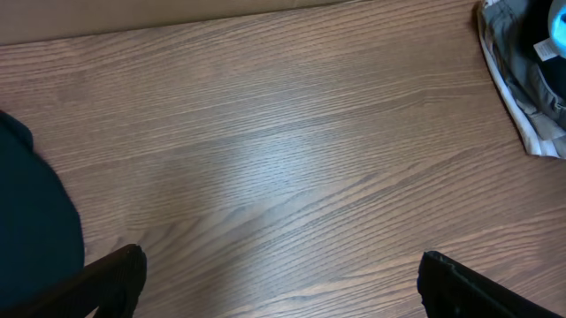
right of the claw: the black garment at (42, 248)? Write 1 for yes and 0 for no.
0
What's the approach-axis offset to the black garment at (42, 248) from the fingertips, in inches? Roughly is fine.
7 inches.
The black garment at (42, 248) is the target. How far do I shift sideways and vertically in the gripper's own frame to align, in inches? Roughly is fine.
Left: 11 inches / down: 6 inches.
